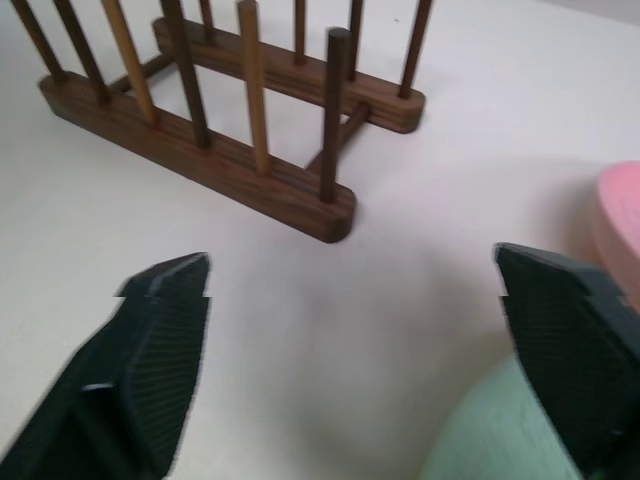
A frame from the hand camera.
(1) The rack at pixel (x=200, y=150) is how far from the camera?
Solution: About 0.211 metres.
(2) depth of point (x=415, y=102)
Solution: Its depth is about 0.238 metres.
(3) Point (x=487, y=198) nearer to the lens than point (x=443, y=352)? (Y/N)
Solution: N
(4) Work out how far point (x=358, y=428) is from the camera's viewpoint.
Solution: It's roughly 0.145 metres from the lens.
(5) Taking depth into account, what's the distance between point (x=358, y=428) and point (x=249, y=409)?
Solution: Roughly 0.042 metres.
